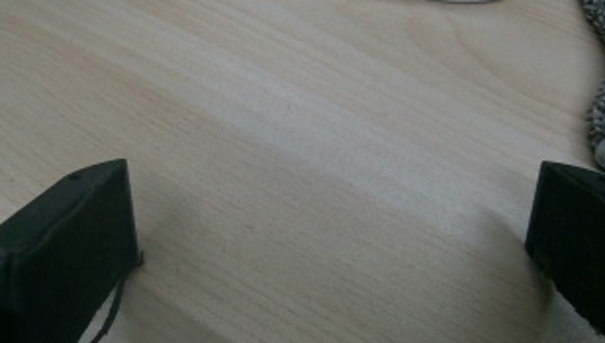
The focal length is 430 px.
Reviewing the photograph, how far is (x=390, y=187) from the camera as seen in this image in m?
0.108

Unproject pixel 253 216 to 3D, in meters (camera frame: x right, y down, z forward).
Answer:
(-0.012, 0.011, 0.104)

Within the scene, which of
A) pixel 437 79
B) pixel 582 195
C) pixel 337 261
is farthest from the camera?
pixel 437 79

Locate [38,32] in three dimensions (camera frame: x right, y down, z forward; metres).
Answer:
(-0.081, -0.043, 0.125)

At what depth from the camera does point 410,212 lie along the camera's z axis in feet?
0.345

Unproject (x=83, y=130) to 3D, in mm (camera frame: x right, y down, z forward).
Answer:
(-59, -11, 112)

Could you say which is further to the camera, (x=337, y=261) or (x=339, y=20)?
(x=339, y=20)

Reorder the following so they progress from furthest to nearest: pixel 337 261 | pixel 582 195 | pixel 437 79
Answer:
pixel 437 79, pixel 337 261, pixel 582 195

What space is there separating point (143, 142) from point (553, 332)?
0.349 ft

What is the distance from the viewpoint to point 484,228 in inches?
4.10

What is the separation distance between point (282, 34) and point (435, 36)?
47mm

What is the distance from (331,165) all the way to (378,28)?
4.9 centimetres

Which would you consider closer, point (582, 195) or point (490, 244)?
point (582, 195)

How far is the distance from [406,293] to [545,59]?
0.271 feet

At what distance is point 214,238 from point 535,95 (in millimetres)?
96

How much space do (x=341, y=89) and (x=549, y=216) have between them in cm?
6.1

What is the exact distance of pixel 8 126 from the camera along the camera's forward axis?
112 millimetres

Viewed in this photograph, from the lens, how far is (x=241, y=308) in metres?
0.095

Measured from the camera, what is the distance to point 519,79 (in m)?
0.123

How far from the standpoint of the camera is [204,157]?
0.110 m

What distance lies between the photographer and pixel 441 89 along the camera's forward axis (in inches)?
4.74

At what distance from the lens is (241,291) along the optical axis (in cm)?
9.6

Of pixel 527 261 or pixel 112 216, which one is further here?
pixel 527 261
